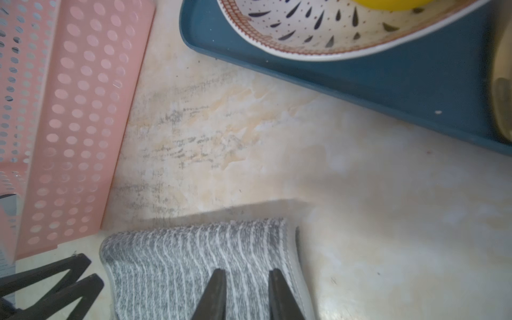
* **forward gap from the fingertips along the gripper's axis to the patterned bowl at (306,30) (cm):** 9.8
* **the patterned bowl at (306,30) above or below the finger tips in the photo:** above
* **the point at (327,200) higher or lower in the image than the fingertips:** higher
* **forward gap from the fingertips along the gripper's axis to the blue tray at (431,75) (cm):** 6.1
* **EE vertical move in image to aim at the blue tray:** up
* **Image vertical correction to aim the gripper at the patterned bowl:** up
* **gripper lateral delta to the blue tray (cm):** 10.8 to the right
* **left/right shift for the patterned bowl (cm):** 3.8 to the right
